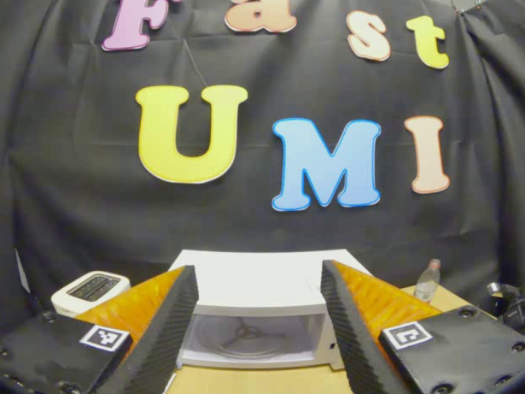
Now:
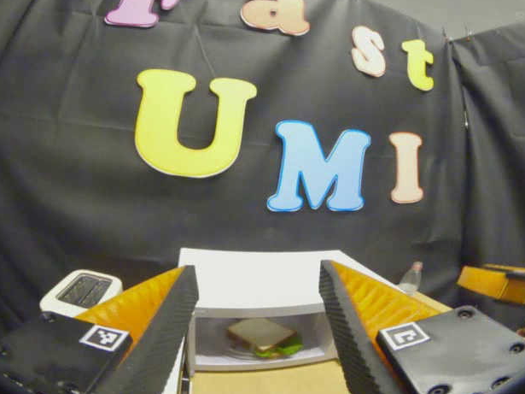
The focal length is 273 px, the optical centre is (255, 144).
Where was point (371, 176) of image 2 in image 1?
[387, 167]
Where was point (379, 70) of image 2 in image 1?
[383, 54]
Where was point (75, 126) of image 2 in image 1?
[87, 146]
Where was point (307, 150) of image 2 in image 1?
[310, 147]
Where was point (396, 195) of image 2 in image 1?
[418, 185]
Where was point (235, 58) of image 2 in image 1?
[225, 64]
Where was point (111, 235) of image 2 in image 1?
[127, 241]
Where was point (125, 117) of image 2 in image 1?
[129, 134]
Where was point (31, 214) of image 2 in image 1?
[59, 226]
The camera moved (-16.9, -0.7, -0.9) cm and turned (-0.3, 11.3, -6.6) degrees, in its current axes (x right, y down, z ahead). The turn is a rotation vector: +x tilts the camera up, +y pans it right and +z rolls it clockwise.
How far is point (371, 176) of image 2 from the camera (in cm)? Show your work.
Match in image 1: (387, 167)
Lens distortion: too large to triangulate
Depth ~ 94.2 cm
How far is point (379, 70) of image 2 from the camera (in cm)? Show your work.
Match in image 1: (383, 54)
Lens distortion: too large to triangulate
Depth ~ 102.4 cm
